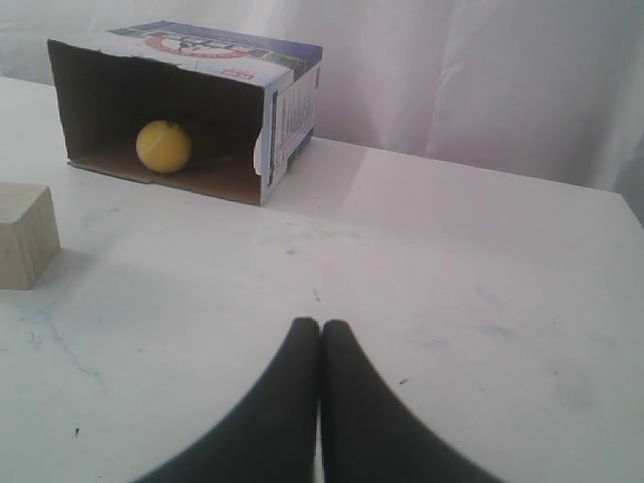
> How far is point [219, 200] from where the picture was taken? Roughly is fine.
55cm
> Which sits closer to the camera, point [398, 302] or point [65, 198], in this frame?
Point [398, 302]
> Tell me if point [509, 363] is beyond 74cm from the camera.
No
